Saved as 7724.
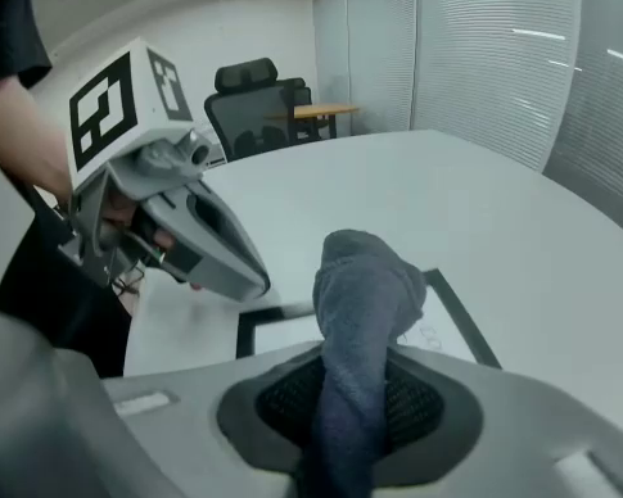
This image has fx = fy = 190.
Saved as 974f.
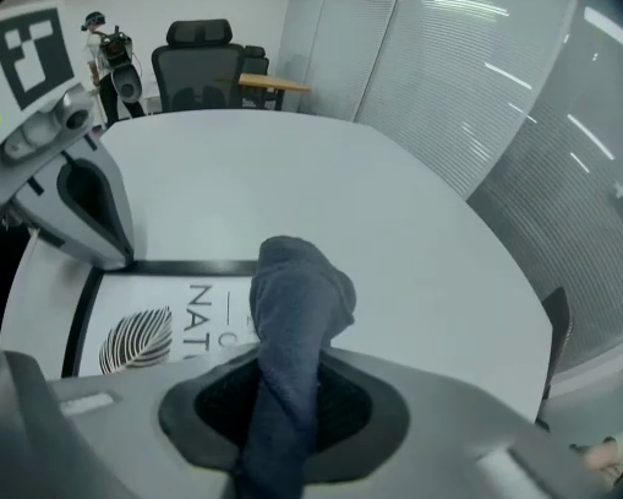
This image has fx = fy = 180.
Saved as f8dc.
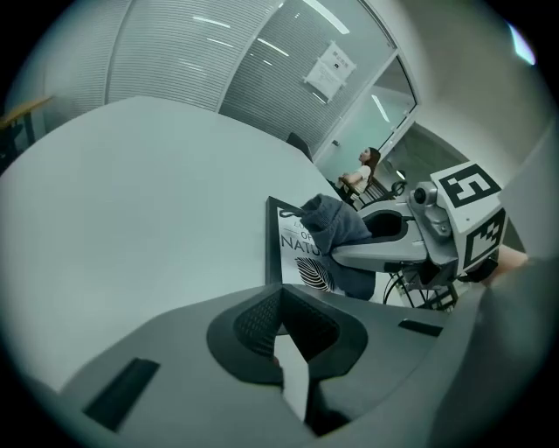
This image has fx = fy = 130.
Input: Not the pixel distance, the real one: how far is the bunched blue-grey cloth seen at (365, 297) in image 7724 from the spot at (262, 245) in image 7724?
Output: Just about 19.5 centimetres.
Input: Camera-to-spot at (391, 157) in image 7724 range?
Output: Roughly 43.9 centimetres from the viewpoint.
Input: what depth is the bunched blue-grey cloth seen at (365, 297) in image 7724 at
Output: Looks like 9.2 centimetres.
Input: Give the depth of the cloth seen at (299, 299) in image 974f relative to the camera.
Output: 9.2 centimetres or so.
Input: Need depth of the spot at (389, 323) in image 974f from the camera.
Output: I'd say 17.4 centimetres.
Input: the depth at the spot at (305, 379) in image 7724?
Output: I'd estimate 7.7 centimetres.
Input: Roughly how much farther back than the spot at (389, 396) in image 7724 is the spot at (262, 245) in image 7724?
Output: Around 19.3 centimetres deeper.
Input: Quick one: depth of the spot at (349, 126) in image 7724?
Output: That's 226.5 centimetres.
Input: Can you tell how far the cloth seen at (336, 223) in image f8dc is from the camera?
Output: The camera is 12.3 centimetres from the cloth seen at (336, 223) in image f8dc.
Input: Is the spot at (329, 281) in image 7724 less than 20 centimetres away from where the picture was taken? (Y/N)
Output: Y
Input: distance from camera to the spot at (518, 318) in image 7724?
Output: Its depth is about 11.9 centimetres.
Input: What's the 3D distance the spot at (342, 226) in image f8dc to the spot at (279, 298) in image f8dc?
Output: It's about 9.1 centimetres.
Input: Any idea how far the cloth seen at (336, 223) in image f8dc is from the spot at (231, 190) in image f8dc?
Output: roughly 16.4 centimetres
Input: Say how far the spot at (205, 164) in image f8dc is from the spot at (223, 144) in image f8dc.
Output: Close to 12.9 centimetres.
